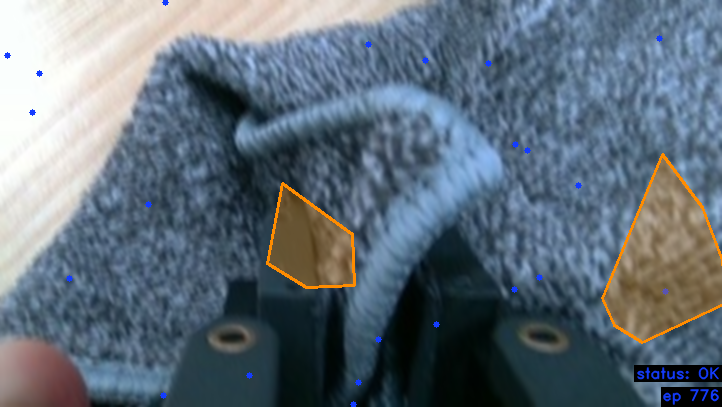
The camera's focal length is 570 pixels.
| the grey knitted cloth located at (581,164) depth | 4 inches. |
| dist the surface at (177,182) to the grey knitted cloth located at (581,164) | 3 inches. |
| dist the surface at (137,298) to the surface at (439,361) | 2 inches. |
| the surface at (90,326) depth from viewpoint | 4 inches. |
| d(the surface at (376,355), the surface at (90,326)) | 2 inches. |
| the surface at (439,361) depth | 3 inches. |
